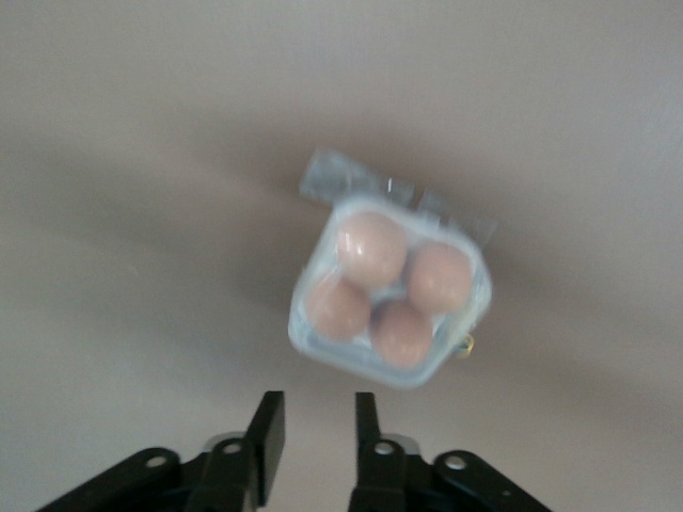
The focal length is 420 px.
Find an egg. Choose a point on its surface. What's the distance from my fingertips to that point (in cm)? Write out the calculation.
Where the fingertips would meet: pixel (318, 416), depth ≈ 16.4 cm
Egg: pixel (370, 248), depth ≈ 23.4 cm
Ahead = object depth - fingertip depth = 23.4 - 16.4 = 7.0 cm
Right of the fingertips ≈ 2.5 cm
Down from the fingertips ≈ -6.9 cm
Total distance = sqrt(ahead^2 + right^2 + down^2) = sqrt(7.0^2 + 2.5^2 + (-6.9)^2) = 10.1 cm
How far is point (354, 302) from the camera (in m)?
0.25
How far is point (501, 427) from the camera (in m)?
0.37
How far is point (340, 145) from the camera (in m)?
0.25
